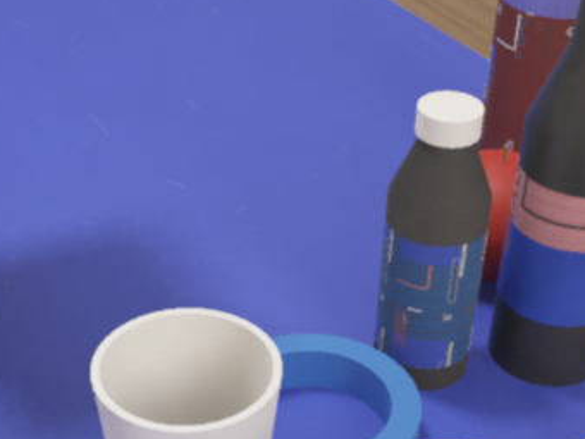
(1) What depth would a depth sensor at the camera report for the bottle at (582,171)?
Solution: roughly 552 millimeters
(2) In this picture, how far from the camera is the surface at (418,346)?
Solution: roughly 600 millimeters
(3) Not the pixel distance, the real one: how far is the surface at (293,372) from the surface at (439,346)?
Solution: roughly 76 millimeters
